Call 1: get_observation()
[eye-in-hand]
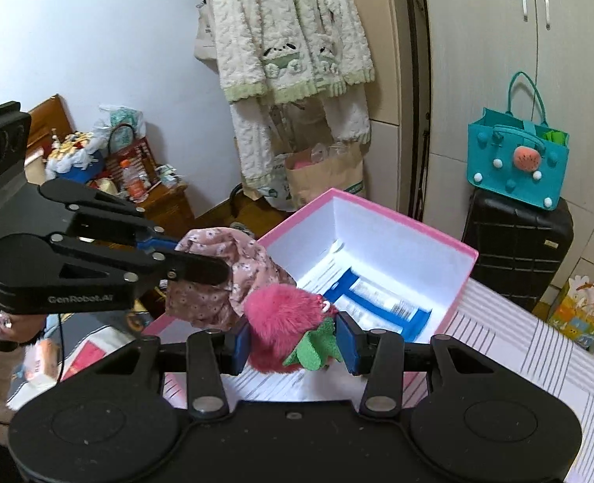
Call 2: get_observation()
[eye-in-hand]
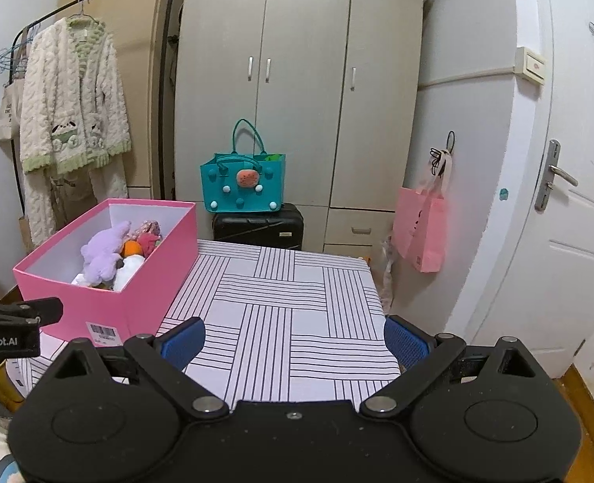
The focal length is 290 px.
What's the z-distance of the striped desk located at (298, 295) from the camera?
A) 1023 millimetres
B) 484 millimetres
B)

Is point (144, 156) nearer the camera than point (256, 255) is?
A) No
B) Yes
A)

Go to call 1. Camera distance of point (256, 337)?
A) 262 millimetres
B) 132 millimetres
B)

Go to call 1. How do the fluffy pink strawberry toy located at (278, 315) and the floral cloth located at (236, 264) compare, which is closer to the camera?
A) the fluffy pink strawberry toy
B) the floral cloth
A)

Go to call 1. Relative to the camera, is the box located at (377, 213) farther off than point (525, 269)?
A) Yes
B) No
B)

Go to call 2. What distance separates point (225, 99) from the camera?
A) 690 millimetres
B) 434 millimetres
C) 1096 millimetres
C)

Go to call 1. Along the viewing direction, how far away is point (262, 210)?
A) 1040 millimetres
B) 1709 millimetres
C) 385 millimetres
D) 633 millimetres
B)

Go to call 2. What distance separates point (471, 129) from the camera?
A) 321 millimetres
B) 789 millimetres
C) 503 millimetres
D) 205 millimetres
B)

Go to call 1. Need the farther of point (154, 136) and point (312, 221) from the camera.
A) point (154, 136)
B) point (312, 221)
A)

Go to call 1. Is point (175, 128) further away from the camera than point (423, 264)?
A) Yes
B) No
A)

